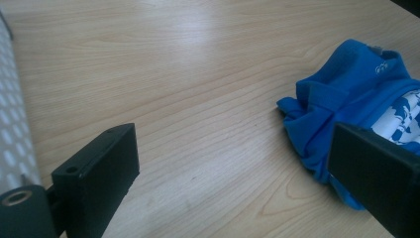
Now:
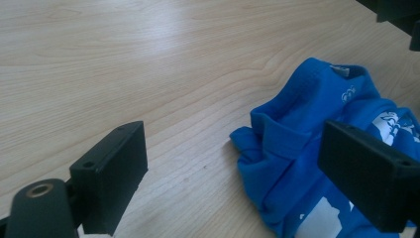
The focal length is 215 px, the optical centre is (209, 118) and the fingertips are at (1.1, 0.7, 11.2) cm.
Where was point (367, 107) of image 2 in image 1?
[398, 83]
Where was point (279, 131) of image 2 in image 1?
[323, 89]
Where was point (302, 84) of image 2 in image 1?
[342, 59]
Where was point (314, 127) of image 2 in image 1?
[351, 89]
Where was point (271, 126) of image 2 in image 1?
[316, 86]
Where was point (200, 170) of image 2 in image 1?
[252, 126]
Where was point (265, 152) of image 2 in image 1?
[311, 105]
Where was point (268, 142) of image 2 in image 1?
[314, 98]
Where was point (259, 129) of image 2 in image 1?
[303, 95]
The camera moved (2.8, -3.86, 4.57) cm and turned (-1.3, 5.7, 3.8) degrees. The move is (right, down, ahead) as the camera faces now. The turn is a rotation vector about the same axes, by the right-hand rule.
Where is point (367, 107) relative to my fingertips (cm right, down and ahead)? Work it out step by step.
Same point in image 1: (398, 83)
Lens distortion: small
With the camera's turn undone = (398, 83) rotated by (1.3, -5.7, -3.8) degrees = (361, 70)
Disparity in y = 70 - 107 = -37 px
Pixels from centre = 70 - 118 = -48 px
Depth = (focal length * move down - pixels from centre * move ahead) / disparity = (215 * (-3.86) - (-48) * 4.57) / (-37) = (-829.9 - (-219.36)) / (-37) = -610.54 / (-37) = 16.5 cm
Right of the camera ≈ 12.3 cm
Down from the camera ≈ -0.8 cm
Offset = (right, down, depth) - fingertips = (12.3, -0.8, 16.5) - (1.1, 0.7, 11.2) = (11.2, -1.5, 5.3) cm
Between the fingers? no
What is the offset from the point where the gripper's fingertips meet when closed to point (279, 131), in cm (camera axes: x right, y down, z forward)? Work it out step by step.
Same point in image 1: (323, 89)
Lens distortion: small
With the camera's turn undone = (323, 89) rotated by (1.3, -5.7, -3.8) degrees = (295, 79)
Disparity in y = 79 - 131 = -52 px
Pixels from centre = 79 - 118 = -39 px
Depth = (focal length * move down - pixels from centre * move ahead) / disparity = (215 * (-3.86) - (-39) * 4.57) / (-52) = (-829.9 - (-178.23)) / (-52) = -651.67 / (-52) = 12.5 cm
Right of the camera = (x - centre x) * depth / focal length = (279 - 209) * 12.5 / 215 = 4.1 cm
Down from the camera = (y - centre y) * depth / focal length = (131 - 118) * 12.5 / 215 = 0.8 cm
Offset = (right, down, depth) - fingertips = (4.1, 0.8, 12.5) - (1.1, 0.7, 11.2) = (3.0, 0.1, 1.3) cm
Between the fingers? maybe
